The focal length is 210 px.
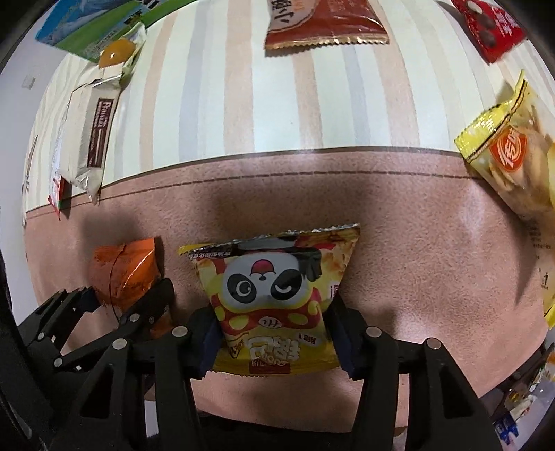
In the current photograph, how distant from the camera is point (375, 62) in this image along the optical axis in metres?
0.075

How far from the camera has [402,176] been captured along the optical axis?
88mm
